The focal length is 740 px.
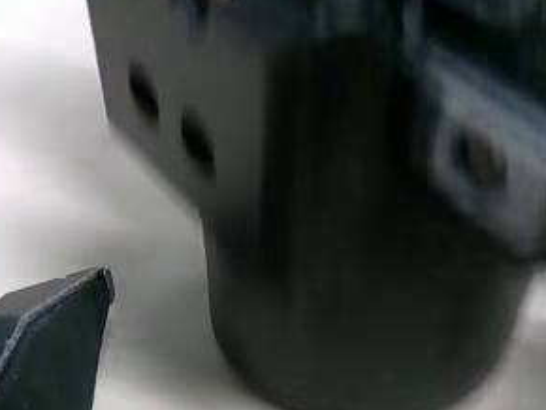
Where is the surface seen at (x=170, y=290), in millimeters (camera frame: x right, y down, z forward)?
(-16, 14, 118)

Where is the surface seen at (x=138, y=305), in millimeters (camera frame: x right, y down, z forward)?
(-21, 16, 117)

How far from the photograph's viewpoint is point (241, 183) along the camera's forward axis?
7.5 centimetres

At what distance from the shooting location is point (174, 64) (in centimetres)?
7.4

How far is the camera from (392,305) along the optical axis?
0.09 meters

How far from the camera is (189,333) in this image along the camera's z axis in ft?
0.37

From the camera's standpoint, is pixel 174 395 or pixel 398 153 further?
pixel 174 395

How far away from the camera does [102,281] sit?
0.322 ft

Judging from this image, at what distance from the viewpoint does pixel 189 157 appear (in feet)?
0.27

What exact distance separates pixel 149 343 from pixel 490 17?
0.07 meters

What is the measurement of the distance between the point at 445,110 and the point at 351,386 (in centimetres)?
4.8

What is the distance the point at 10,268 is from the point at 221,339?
0.04m

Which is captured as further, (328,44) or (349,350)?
(349,350)

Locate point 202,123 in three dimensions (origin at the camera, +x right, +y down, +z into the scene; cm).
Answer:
(-0.7, -0.8, 7.6)

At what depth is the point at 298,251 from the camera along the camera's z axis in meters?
0.08

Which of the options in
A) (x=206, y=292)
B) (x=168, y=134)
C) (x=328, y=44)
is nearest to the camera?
(x=328, y=44)

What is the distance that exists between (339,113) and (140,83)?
30 millimetres

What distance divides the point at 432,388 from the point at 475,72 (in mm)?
52

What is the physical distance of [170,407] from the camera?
104mm

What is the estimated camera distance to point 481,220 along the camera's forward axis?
0.07 meters

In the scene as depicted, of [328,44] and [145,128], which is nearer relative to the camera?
[328,44]

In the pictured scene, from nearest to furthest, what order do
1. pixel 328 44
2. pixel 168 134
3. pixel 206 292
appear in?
pixel 328 44, pixel 168 134, pixel 206 292
